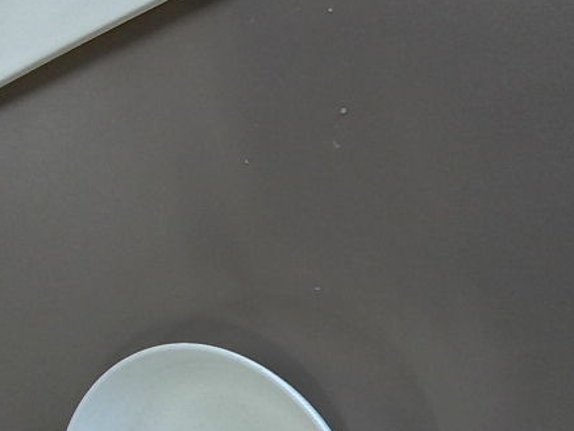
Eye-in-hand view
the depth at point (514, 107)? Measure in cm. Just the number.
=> 26.9
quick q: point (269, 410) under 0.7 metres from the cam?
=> yep
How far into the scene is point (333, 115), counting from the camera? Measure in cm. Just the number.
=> 31.0
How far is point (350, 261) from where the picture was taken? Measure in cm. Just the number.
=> 30.4
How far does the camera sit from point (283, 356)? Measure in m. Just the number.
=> 0.320
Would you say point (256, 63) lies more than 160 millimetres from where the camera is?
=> yep
